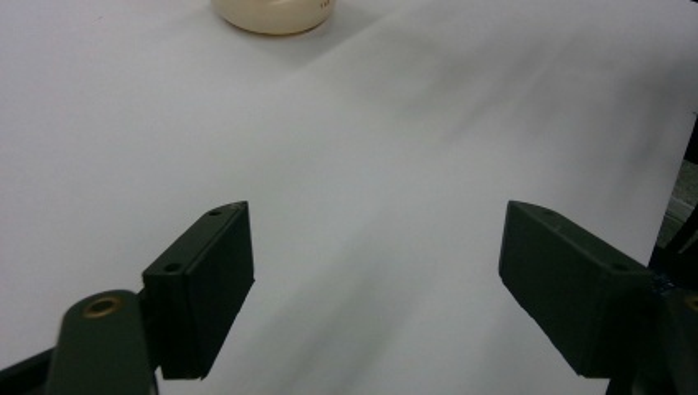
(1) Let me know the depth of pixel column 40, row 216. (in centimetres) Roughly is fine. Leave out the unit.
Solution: 17
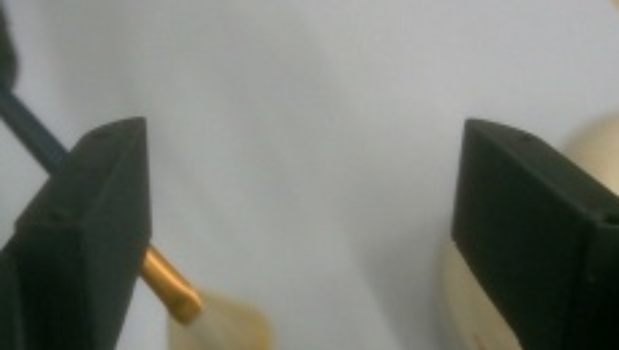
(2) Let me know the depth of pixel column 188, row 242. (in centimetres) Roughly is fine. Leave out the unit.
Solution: 24
